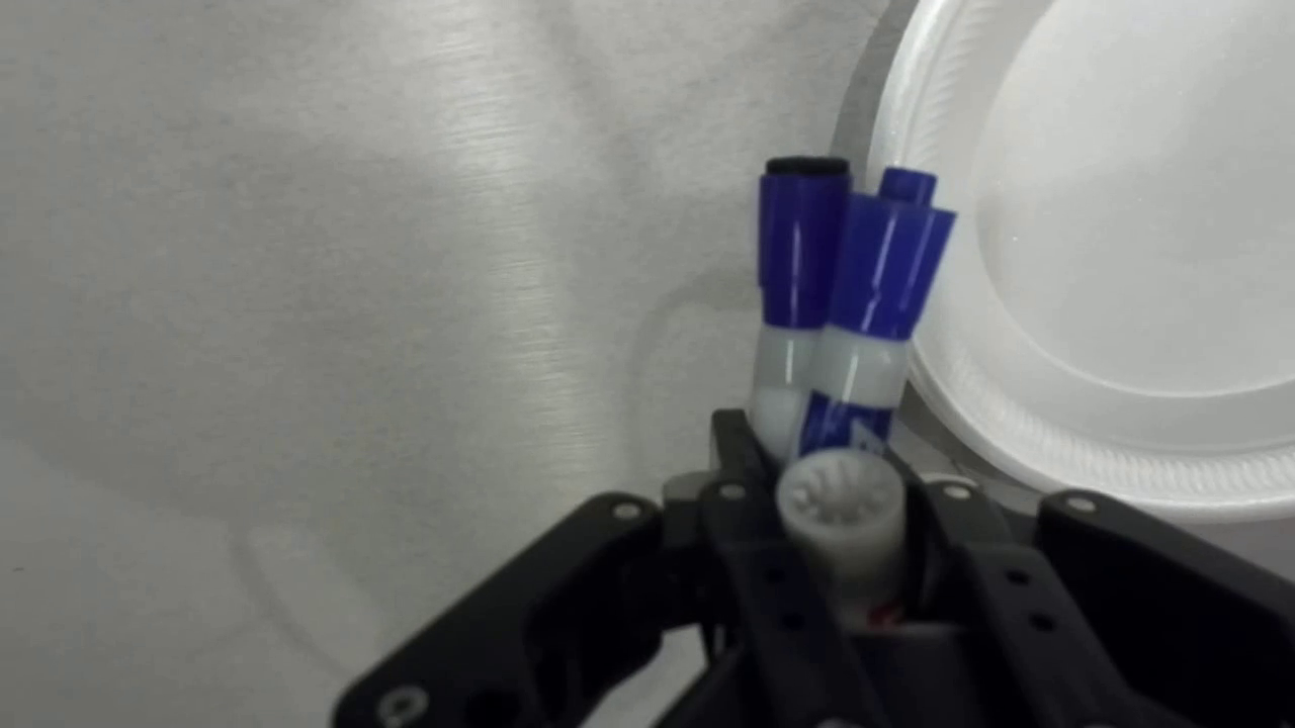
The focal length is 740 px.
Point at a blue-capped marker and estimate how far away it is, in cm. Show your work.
Location: (806, 180)
Opposite edges: (792, 442), (807, 157)
Apparent size = √((807 − 792)² + (442 − 157)²) = 285 px
True size ≈ 5.6 cm
Depth = focal length × true size ÷ apparent size = 740 × 5.6 ÷ 285 = 14.5 cm
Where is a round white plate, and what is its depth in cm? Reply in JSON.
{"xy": [1095, 114], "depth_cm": 21.6}
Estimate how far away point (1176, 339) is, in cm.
23.9
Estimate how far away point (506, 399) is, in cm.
28.2
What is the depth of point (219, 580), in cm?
33.9
